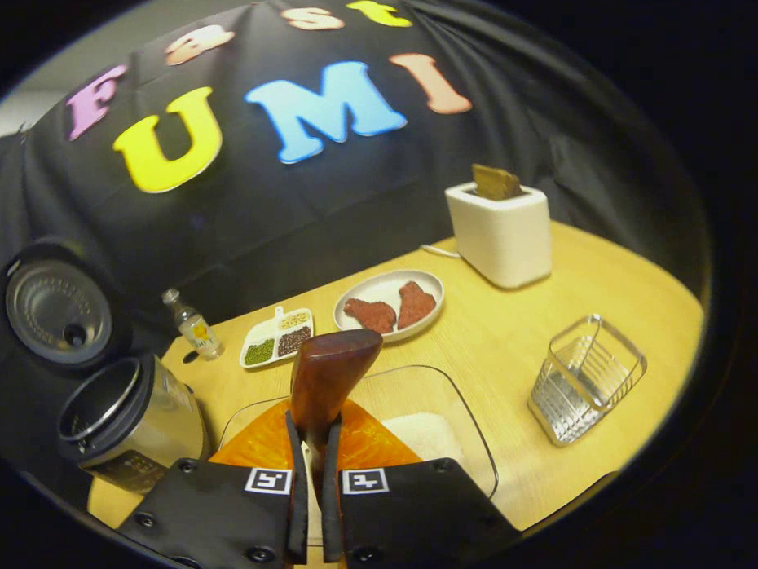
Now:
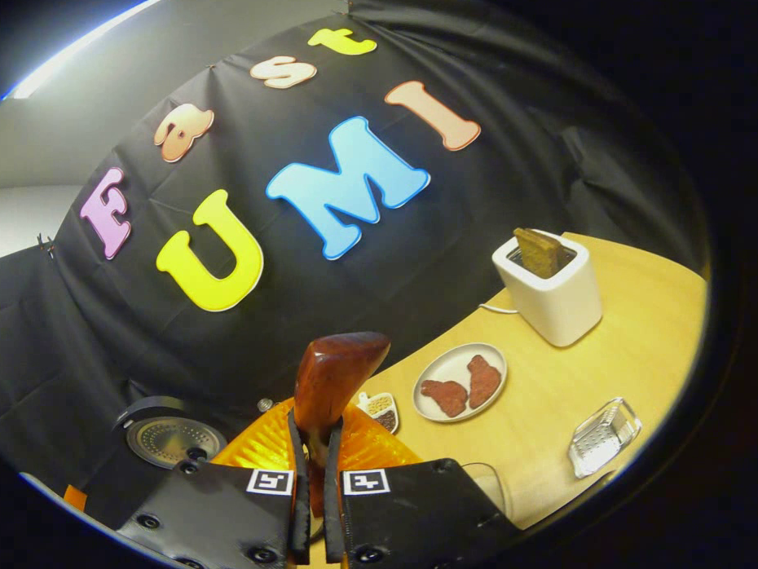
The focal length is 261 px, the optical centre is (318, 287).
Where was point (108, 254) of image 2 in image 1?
[73, 135]
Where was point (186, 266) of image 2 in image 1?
[141, 147]
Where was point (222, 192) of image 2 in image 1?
[207, 89]
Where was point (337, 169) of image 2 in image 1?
[320, 93]
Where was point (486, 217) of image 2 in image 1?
[449, 170]
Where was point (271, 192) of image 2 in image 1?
[251, 97]
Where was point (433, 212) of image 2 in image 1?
[398, 150]
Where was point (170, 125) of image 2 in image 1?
[189, 39]
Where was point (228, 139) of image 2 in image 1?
[234, 54]
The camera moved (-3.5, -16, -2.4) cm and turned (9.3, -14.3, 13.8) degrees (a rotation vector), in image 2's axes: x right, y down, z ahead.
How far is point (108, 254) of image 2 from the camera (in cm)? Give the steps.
Same point in image 1: (73, 135)
Lens distortion: too large to triangulate
Estimated depth ≈ 76.1 cm
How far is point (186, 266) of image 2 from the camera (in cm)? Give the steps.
Same point in image 1: (141, 147)
Lens distortion: too large to triangulate
Estimated depth ≈ 73.1 cm
